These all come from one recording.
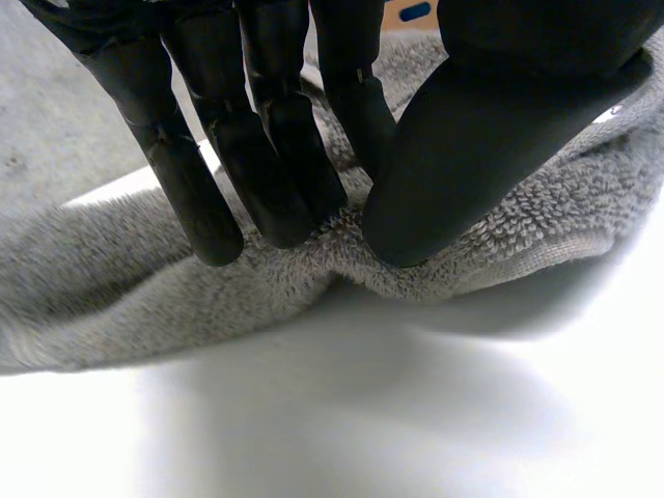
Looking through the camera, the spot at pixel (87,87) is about 61.5 centimetres away.
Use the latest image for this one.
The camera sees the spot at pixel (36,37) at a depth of 56.0 centimetres.
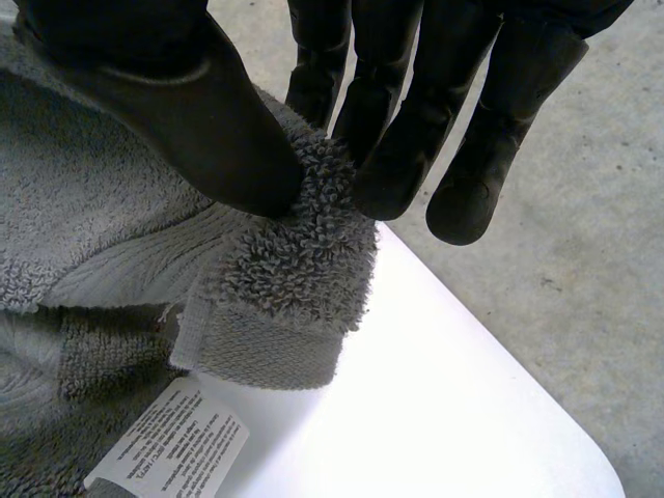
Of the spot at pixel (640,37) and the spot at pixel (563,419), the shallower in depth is the spot at pixel (640,37).
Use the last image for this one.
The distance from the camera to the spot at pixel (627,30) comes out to 45.8 centimetres.
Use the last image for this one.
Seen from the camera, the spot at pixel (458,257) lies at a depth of 59.0 centimetres.
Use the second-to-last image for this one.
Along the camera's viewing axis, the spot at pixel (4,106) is 53.7 centimetres out.
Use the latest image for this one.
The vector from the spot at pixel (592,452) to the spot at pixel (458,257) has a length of 29.9 centimetres.
